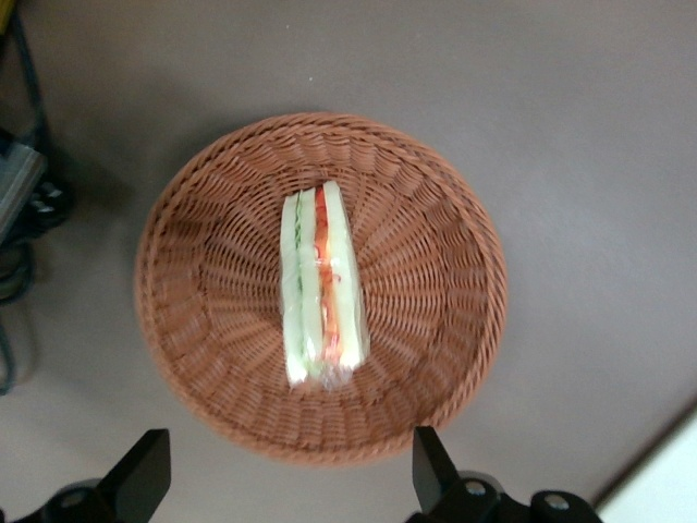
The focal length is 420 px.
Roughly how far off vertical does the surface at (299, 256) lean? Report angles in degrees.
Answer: approx. 40 degrees
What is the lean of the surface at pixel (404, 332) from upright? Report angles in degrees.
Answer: approx. 84 degrees
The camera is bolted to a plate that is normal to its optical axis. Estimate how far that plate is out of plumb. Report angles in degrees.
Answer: approx. 76 degrees
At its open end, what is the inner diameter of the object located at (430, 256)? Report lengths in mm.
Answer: approx. 272 millimetres
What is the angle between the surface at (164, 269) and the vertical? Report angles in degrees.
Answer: approx. 30 degrees
